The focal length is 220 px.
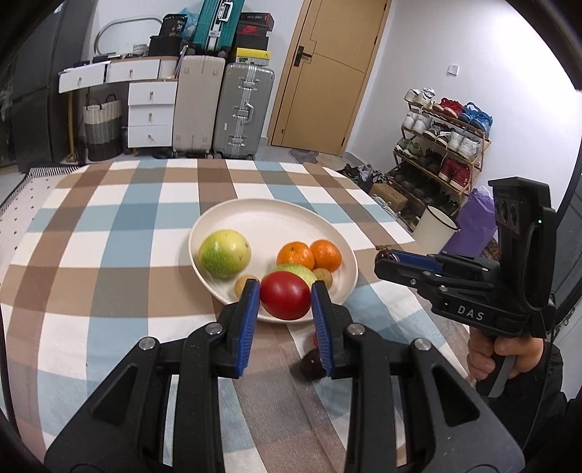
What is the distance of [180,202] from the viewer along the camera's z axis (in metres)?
0.34

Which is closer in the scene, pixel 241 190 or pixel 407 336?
pixel 407 336

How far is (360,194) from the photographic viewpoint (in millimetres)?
557

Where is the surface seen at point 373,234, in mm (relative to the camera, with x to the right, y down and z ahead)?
(171, 12, 413)

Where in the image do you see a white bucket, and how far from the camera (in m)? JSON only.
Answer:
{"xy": [435, 225], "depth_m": 1.132}

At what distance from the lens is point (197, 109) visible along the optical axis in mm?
1404

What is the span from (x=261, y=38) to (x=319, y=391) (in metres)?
2.12

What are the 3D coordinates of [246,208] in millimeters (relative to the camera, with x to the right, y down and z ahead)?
(-59, -30, 334)

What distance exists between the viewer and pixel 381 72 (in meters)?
2.06

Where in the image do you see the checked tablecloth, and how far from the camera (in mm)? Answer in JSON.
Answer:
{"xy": [109, 254], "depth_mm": 217}

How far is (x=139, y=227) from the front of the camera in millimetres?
269

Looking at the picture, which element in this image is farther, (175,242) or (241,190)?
(241,190)

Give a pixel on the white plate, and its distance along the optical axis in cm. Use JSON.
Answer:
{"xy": [262, 218], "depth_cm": 33.7}

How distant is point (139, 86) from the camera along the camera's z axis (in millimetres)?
1124

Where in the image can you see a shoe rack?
[437,146]

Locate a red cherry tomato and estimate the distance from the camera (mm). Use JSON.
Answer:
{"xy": [286, 295], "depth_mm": 125}

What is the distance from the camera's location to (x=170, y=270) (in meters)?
0.23

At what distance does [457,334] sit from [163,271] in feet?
1.42

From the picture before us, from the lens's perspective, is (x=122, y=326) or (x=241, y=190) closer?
(x=122, y=326)

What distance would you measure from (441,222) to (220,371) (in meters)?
1.40

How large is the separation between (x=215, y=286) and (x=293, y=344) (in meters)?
0.10

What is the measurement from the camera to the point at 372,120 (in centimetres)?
234.3
